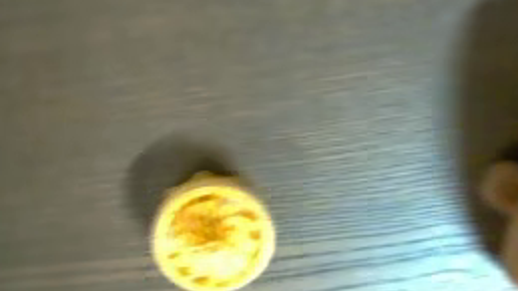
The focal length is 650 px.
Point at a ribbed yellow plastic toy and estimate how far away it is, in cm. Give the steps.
Pixel: (211, 225)
Opposite edges: (167, 193), (252, 278)
Size in pixels = √((252 - 167)² + (278 - 193)²) = 120 px
Actual size ≈ 5.4 cm
Depth = focal length · actual size / size in pixels = 650 · 5.4 / 120 = 29.3 cm
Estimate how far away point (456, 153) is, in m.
0.298
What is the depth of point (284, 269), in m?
0.315
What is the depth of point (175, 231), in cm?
28.5
